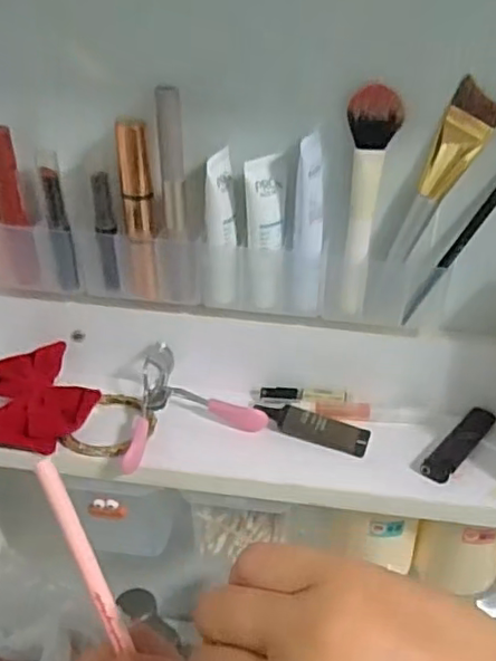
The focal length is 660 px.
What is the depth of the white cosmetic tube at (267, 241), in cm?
40.7
